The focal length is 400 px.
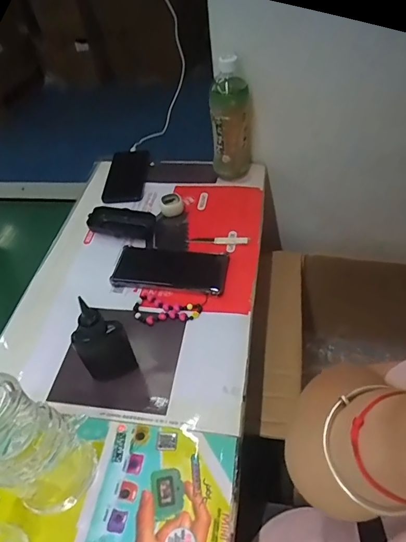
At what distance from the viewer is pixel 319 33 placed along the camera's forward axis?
373mm

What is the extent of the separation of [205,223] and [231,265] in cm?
10.2

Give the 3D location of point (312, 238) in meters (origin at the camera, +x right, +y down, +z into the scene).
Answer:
(0.278, -0.083, 1.033)

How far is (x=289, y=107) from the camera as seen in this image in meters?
0.623

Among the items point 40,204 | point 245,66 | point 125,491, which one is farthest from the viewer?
point 40,204

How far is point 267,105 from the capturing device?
68.2 centimetres

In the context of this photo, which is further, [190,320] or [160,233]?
[160,233]

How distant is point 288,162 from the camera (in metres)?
0.798

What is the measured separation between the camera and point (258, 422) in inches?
21.48

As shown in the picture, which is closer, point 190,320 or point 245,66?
point 190,320

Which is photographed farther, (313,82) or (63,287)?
(63,287)

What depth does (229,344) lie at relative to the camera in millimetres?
516

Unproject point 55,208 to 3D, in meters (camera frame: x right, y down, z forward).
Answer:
(-0.298, -0.127, 0.820)

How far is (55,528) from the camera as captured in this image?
0.395m

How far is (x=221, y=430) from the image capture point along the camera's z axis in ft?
1.454

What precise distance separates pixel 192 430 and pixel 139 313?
17.6 cm

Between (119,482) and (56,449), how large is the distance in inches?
3.72

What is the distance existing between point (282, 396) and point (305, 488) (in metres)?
0.116

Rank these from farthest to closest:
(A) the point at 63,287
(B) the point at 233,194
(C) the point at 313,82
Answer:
(B) the point at 233,194 > (A) the point at 63,287 > (C) the point at 313,82

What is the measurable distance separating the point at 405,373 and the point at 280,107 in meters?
0.489

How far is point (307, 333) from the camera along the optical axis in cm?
95.7

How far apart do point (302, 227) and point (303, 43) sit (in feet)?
2.048

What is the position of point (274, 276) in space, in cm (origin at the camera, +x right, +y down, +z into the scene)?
(13.1, 1.1, 74.4)
